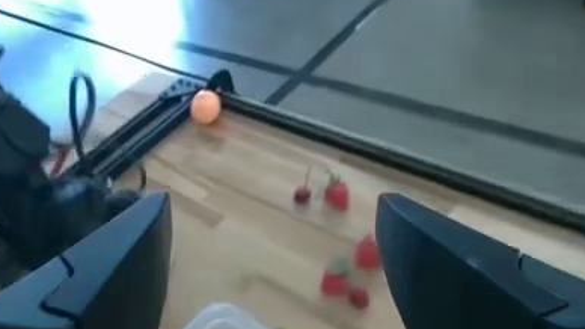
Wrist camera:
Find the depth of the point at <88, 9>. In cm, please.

approximately 350.1 cm

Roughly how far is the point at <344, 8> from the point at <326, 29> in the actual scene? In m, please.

approximately 0.251 m

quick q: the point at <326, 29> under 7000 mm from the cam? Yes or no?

yes

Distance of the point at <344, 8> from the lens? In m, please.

approximately 2.926 m

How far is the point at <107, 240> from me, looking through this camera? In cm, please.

approximately 7.8 cm

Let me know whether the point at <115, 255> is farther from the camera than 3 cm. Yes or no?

yes

